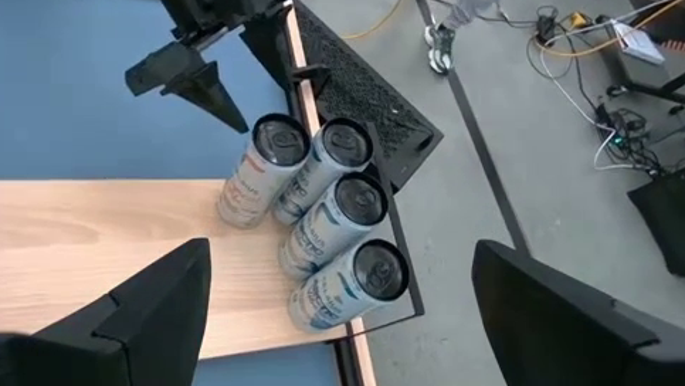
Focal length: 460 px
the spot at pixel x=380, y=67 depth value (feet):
6.7
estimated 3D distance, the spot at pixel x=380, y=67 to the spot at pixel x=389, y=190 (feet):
5.5
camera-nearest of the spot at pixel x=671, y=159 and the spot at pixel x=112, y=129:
spot at pixel x=112, y=129
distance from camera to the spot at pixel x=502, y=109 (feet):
7.4
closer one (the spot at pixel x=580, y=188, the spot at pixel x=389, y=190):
spot at pixel x=389, y=190
